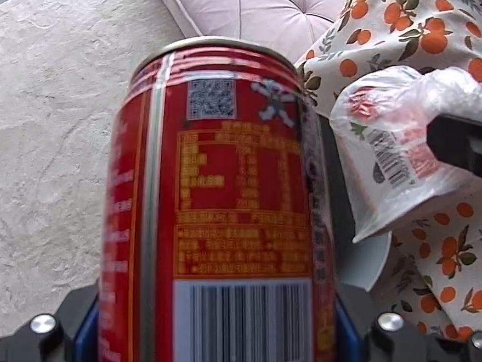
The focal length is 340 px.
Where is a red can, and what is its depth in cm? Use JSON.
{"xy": [216, 275], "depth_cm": 6.1}
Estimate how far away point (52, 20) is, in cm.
72.3
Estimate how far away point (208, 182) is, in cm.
6.7
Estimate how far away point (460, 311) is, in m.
0.264
